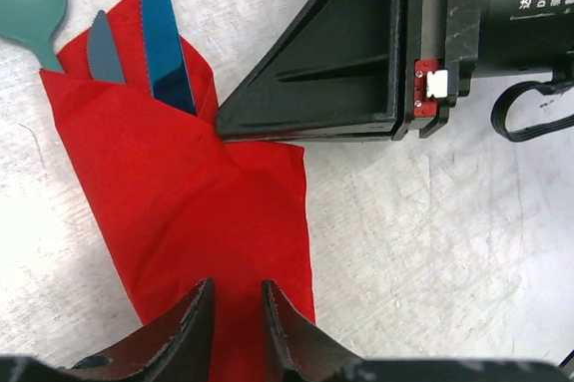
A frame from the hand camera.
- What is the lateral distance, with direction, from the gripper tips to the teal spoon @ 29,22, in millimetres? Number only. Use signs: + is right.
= -90
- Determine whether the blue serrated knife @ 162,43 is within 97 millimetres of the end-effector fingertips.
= No.
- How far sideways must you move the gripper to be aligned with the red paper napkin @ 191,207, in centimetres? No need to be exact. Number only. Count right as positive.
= -2
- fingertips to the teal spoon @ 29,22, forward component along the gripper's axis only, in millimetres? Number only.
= 92
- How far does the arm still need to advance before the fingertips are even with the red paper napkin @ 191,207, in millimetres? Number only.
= 38
